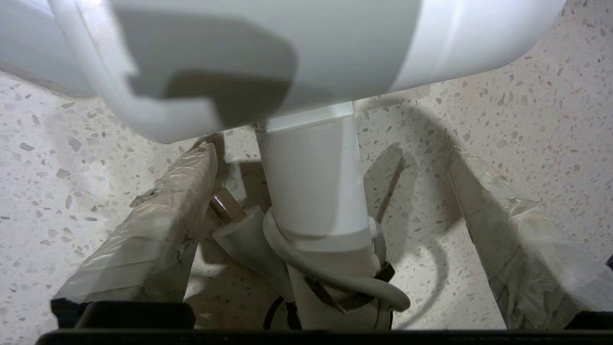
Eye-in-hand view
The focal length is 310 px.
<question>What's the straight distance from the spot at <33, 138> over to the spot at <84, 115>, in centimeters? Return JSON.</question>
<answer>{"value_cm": 2.2}</answer>
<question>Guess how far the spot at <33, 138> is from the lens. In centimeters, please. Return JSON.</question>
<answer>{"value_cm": 12.1}</answer>
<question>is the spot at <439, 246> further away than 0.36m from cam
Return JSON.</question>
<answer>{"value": false}</answer>
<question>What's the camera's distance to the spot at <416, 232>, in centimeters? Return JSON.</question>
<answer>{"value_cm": 18.3}</answer>
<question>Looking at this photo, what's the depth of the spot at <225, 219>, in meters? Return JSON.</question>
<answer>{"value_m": 0.139}</answer>
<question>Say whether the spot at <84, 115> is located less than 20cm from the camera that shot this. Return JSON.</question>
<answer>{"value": true}</answer>
